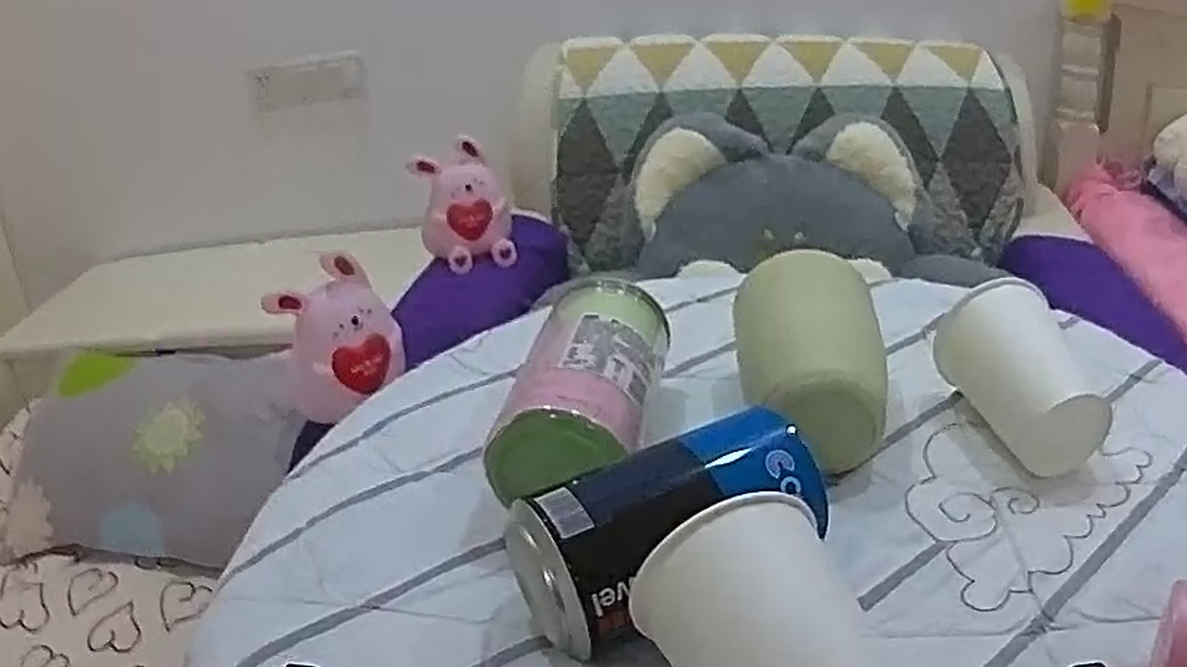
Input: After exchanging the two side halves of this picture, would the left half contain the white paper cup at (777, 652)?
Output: yes
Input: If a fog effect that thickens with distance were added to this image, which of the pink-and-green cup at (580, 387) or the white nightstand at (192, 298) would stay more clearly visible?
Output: the pink-and-green cup
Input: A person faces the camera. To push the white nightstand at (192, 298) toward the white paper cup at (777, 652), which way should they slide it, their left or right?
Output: left
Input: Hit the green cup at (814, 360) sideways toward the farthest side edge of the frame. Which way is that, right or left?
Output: left
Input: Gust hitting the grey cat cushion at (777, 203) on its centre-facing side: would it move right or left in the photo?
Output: right
